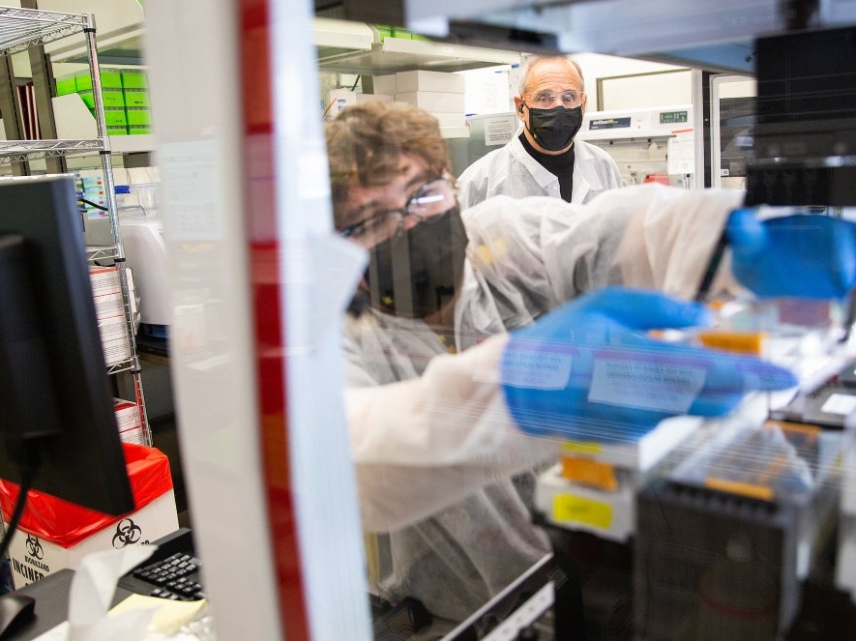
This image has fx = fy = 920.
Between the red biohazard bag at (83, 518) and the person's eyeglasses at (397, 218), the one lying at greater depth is the red biohazard bag.
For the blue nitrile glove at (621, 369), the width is 10.9 cm.
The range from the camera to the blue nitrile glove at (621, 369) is 65.3 cm.
